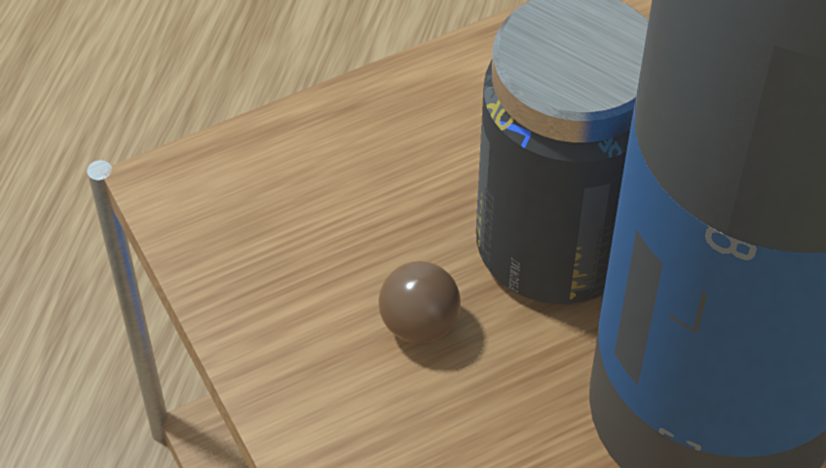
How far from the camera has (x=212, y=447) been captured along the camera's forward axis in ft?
2.73

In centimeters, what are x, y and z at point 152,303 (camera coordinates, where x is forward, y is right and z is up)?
(90.0, -13.3, -3.6)

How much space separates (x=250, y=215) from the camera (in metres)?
0.67

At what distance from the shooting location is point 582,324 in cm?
64.4

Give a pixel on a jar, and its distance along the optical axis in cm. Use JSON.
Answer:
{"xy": [556, 144], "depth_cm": 57.2}

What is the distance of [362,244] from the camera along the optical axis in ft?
2.18

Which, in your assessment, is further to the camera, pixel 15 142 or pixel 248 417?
pixel 15 142

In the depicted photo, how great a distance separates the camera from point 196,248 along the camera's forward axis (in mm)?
663

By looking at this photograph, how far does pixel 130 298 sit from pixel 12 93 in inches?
10.78

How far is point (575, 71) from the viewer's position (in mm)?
569

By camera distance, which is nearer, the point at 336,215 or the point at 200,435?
the point at 336,215

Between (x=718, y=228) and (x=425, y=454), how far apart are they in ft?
0.57

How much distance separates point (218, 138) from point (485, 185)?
129mm

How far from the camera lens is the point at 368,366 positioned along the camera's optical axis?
2.077 ft

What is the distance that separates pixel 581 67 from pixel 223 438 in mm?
338

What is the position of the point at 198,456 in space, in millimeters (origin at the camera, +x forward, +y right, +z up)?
(830, -101, -105)

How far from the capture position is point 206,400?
84.7 centimetres
